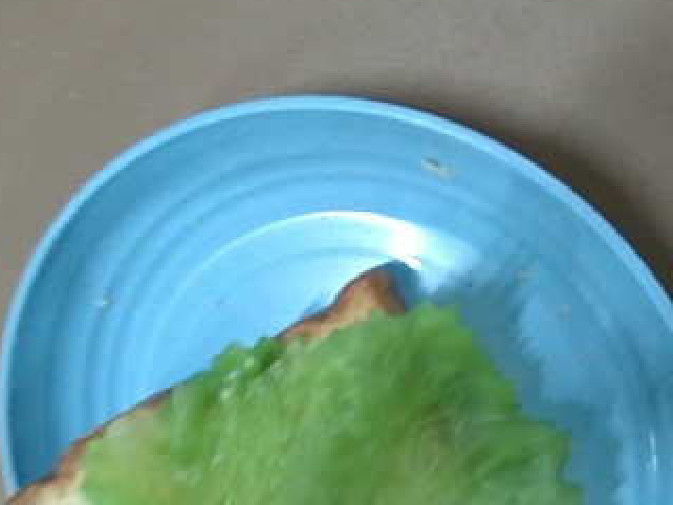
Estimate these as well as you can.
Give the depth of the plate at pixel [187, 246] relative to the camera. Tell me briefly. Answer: About 23 cm.
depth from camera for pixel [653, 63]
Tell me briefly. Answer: Roughly 19 cm.
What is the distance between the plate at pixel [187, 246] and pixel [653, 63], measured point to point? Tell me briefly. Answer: My estimate is 13 cm.
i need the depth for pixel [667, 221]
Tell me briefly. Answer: 19 cm.
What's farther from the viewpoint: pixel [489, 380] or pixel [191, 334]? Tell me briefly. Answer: Pixel [191, 334] sits farther back.
